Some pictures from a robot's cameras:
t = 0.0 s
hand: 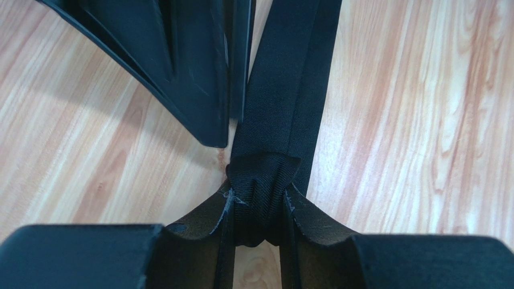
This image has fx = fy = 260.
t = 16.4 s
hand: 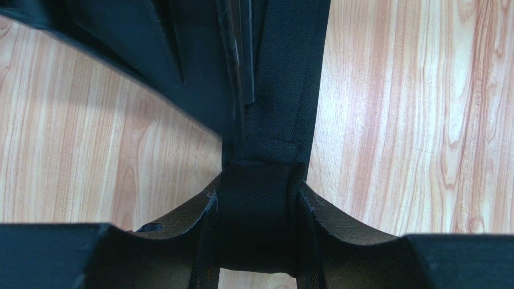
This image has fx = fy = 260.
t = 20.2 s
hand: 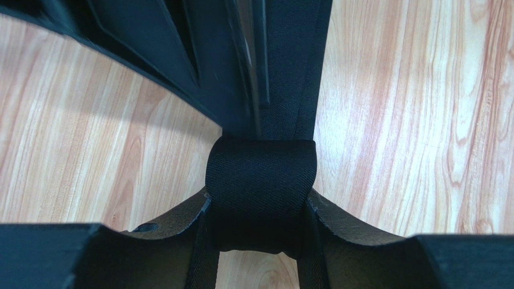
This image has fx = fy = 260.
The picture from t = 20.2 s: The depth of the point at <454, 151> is 14.9 centimetres.
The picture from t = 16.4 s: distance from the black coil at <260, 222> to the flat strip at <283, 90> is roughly 7.9 centimetres
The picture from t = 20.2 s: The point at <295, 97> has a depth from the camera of 15.1 centimetres.
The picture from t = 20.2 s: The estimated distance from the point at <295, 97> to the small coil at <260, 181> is 6.0 centimetres.
